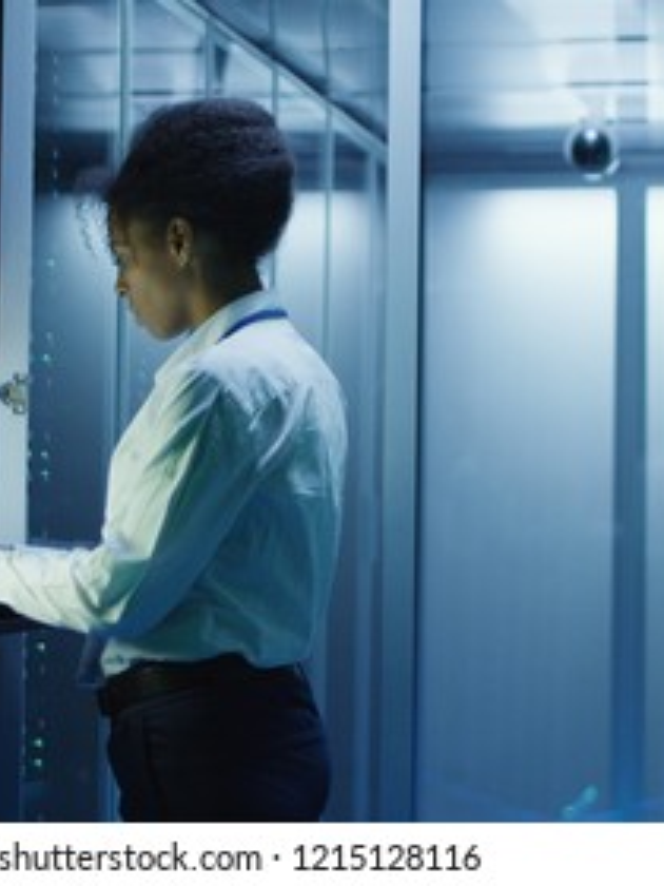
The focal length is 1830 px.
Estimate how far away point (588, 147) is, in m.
5.152
